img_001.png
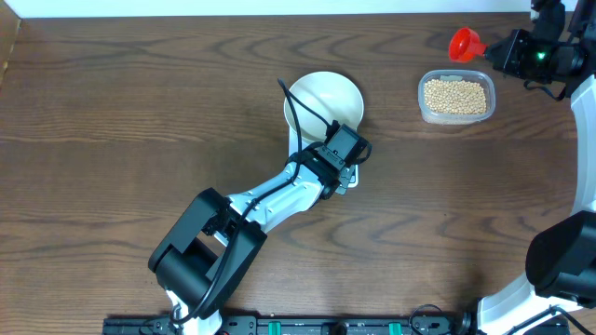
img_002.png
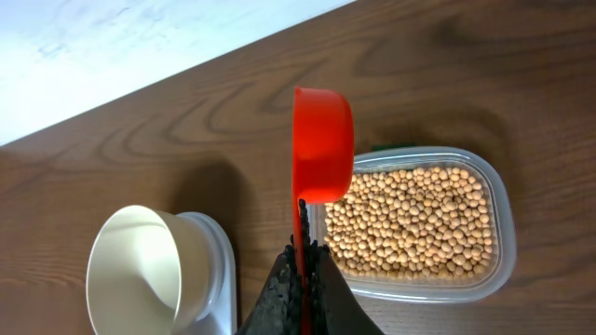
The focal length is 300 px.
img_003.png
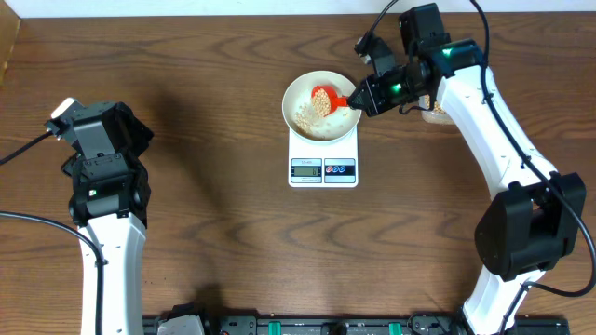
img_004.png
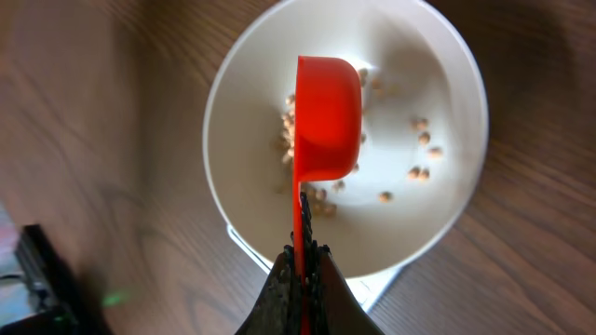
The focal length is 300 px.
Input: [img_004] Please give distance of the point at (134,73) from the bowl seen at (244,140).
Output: 27.9 centimetres.
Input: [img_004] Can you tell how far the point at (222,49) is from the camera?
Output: 34.0 centimetres.
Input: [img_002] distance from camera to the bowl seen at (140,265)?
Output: 41.6 centimetres.
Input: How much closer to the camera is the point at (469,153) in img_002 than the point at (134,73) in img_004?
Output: 18.6 centimetres.
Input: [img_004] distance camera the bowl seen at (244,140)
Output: 23.1 centimetres.
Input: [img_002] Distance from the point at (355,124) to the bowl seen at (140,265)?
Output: 34.6 centimetres.
